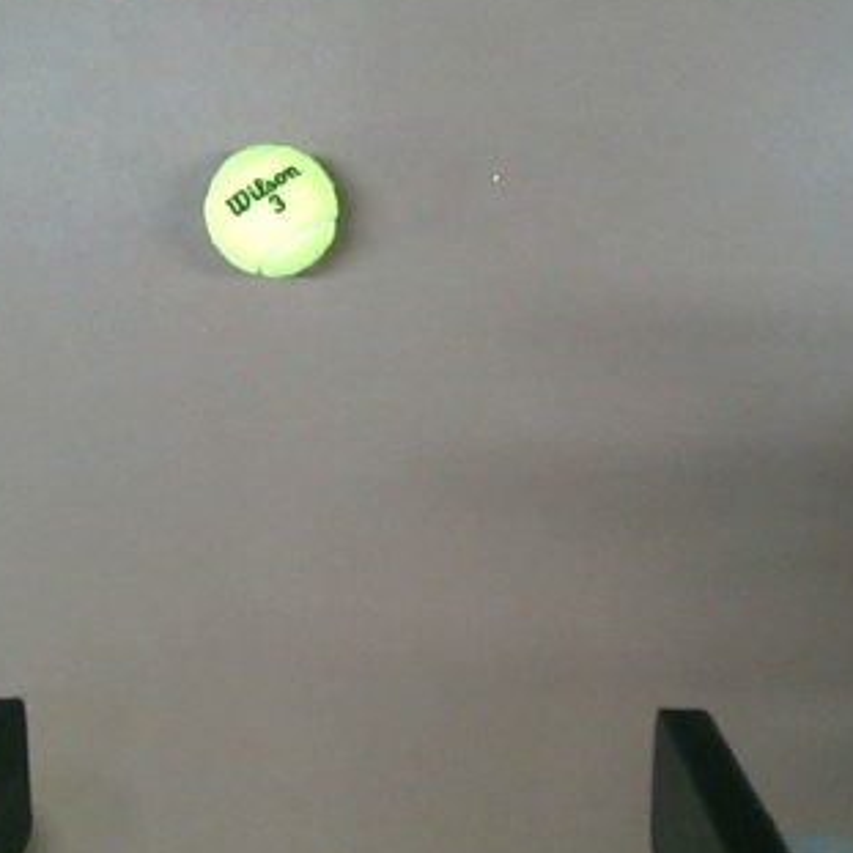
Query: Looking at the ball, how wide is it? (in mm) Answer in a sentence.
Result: I'd estimate 67 millimetres.
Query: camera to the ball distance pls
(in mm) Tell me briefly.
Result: Somewhere near 530 millimetres.
